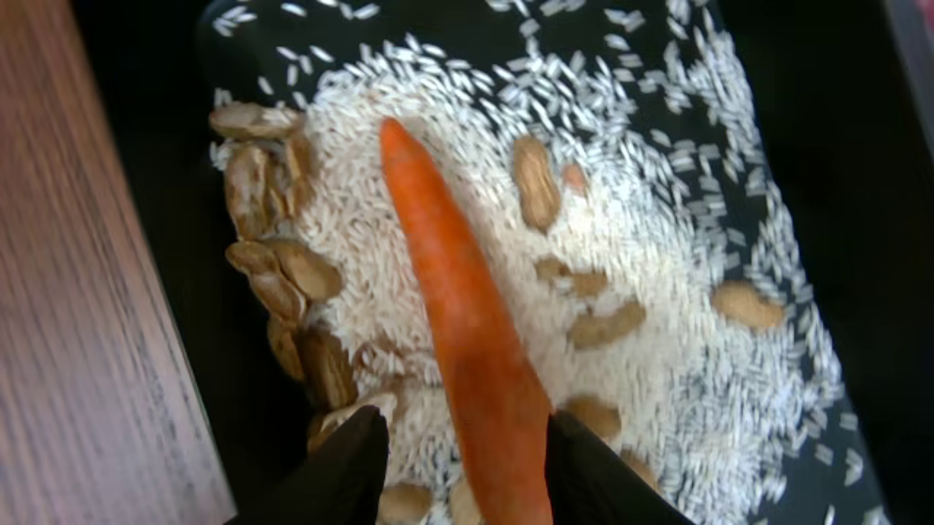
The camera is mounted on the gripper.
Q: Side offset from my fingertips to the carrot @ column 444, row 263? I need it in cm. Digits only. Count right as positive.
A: -0.6
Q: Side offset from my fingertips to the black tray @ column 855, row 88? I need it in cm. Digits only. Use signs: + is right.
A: 10.5
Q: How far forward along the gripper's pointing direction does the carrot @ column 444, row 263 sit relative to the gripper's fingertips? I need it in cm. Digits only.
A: 4.8
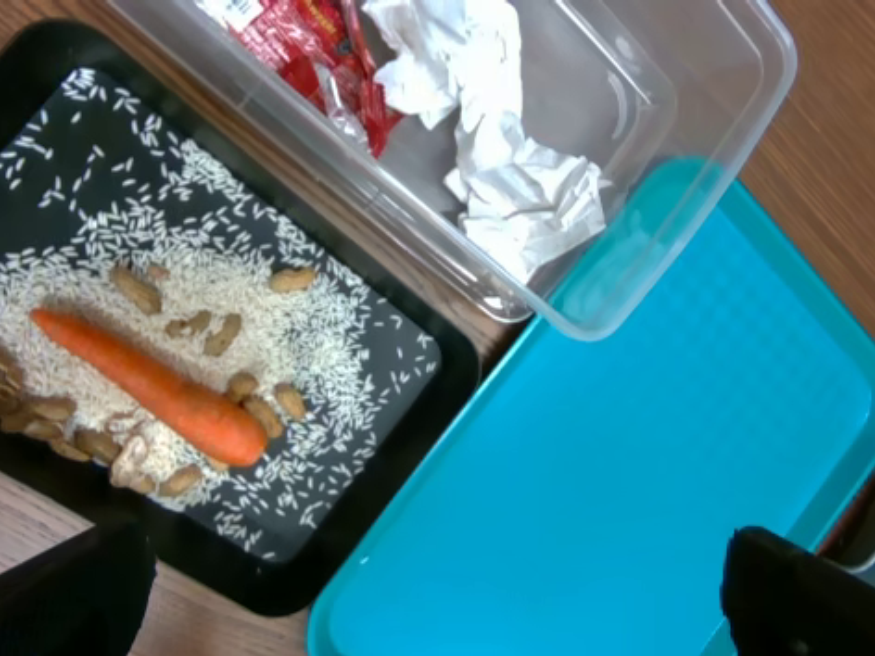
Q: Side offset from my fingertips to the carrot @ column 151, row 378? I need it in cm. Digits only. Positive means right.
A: -14.5
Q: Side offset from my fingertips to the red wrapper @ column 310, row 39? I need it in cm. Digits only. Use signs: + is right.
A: -6.6
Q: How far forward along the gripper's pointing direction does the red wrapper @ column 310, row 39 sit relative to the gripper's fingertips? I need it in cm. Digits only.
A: 26.9
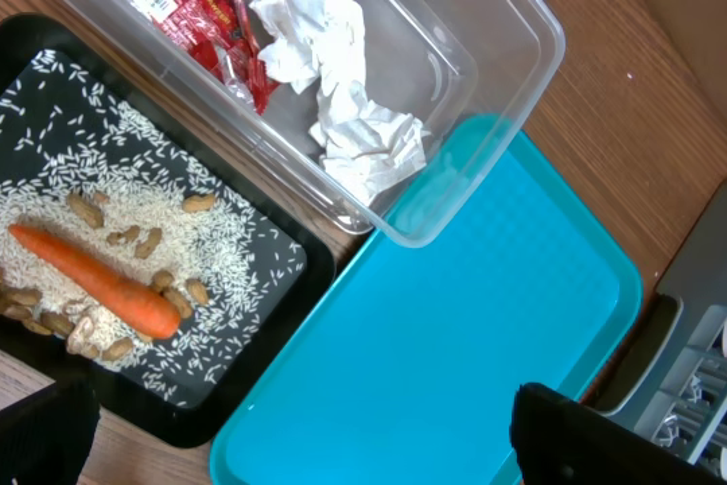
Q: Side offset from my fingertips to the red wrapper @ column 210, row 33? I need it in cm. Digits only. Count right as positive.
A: -6.7
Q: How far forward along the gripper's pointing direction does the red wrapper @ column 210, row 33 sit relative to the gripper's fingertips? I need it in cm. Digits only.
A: 26.8
